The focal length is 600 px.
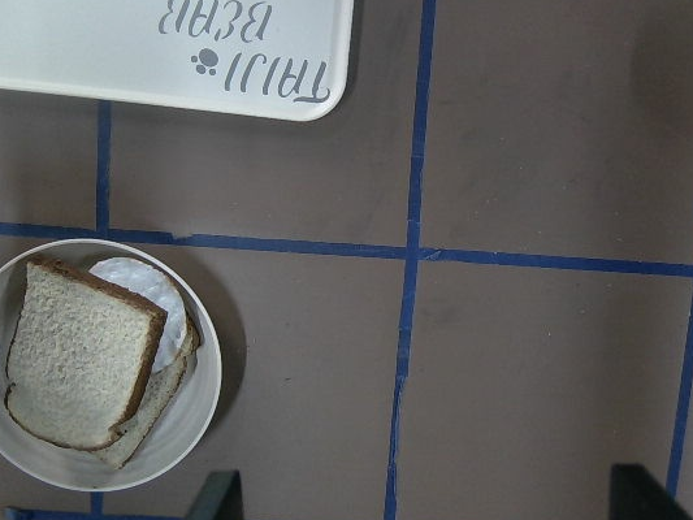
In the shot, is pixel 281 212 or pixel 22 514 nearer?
pixel 281 212

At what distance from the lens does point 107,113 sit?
47.4 cm

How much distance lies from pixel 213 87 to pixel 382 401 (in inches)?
11.07

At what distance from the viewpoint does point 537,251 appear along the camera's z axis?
0.478 m

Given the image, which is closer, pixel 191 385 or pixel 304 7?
pixel 304 7

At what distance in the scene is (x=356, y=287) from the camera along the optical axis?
19.10 inches

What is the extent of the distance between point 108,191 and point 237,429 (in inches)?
8.52

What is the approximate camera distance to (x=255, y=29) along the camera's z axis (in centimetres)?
46.2

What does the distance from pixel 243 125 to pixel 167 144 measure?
0.061 m

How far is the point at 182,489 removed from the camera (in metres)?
0.511

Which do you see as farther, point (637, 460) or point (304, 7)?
point (637, 460)

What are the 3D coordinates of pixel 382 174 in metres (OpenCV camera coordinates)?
(0.029, -0.067, 0.474)

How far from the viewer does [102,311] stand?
1.455 ft

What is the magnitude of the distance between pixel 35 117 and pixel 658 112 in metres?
0.483

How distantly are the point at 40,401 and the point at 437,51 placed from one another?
402 mm

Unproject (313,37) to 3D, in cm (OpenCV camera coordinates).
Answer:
(-2.4, -16.9, 46.1)

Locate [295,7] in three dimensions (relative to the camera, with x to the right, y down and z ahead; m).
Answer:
(-0.038, -0.191, 0.459)

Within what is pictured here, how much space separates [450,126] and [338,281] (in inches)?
5.91

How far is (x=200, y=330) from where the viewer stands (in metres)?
0.486

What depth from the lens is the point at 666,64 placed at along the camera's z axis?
0.458 metres

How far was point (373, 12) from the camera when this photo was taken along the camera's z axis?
1.509ft
